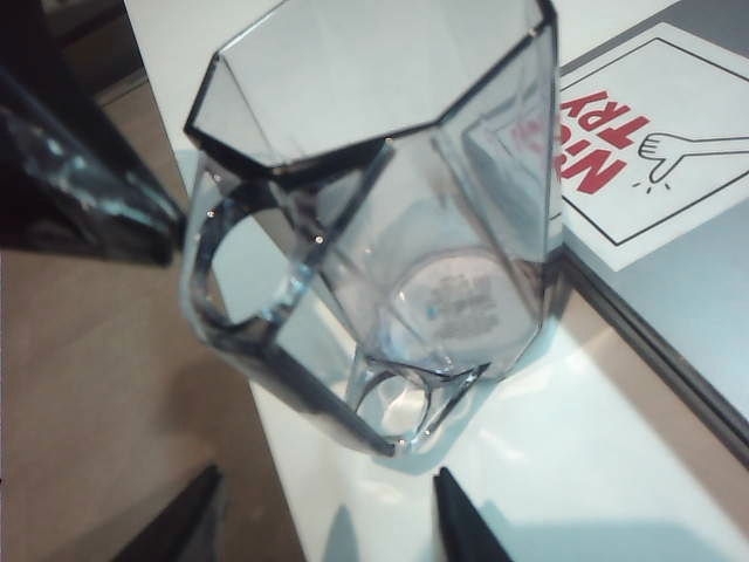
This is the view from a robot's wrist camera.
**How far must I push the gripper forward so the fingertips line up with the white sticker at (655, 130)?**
5 inches

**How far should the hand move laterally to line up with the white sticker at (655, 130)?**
right 4 inches

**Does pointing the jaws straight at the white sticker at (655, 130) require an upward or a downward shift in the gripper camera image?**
up

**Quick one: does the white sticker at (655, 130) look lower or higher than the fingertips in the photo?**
higher

